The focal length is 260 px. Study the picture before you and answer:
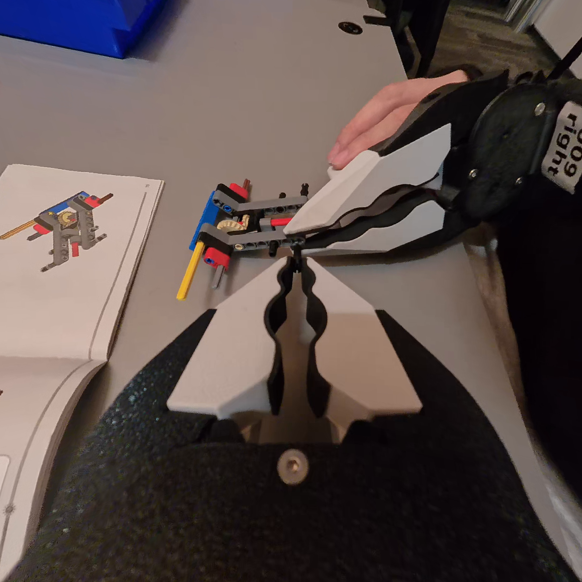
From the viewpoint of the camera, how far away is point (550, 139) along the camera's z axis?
0.483 feet

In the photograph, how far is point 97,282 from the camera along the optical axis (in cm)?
16.1

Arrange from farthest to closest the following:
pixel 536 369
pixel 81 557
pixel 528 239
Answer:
pixel 528 239 > pixel 536 369 > pixel 81 557

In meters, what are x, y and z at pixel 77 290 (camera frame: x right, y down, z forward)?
(-0.127, -0.001, 0.157)

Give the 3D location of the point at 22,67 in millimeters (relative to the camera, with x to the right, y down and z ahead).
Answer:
(-240, -200, 234)

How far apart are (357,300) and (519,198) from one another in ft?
0.708

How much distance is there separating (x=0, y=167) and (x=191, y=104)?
6.10 inches

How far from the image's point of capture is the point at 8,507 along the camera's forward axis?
0.102 metres

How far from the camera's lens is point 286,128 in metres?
0.249

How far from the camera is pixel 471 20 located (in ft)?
8.064

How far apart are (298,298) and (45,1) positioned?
33.1 centimetres

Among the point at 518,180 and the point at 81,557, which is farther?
the point at 518,180

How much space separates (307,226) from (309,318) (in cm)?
6.3

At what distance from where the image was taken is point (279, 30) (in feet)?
1.072

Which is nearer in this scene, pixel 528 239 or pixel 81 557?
pixel 81 557

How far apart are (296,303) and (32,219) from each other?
18.2 cm

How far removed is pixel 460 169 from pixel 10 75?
37.0 centimetres

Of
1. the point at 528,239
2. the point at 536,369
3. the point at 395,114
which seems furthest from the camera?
the point at 528,239

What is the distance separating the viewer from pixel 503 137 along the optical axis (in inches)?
5.52

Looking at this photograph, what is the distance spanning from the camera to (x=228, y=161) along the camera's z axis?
0.725ft

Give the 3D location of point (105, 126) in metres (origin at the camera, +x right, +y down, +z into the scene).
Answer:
(-0.154, -0.137, 0.218)

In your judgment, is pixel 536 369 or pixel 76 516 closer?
pixel 76 516

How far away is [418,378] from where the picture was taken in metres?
0.071
